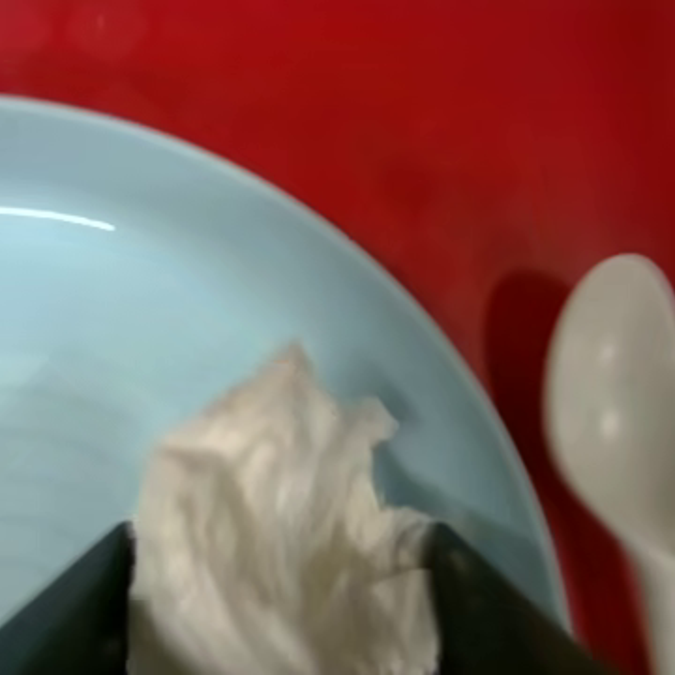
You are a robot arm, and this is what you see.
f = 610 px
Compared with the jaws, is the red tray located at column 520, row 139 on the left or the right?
right

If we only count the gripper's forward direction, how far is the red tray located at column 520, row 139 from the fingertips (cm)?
6.1 cm

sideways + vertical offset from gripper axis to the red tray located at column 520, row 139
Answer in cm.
4.8 cm right; 5.4 cm up

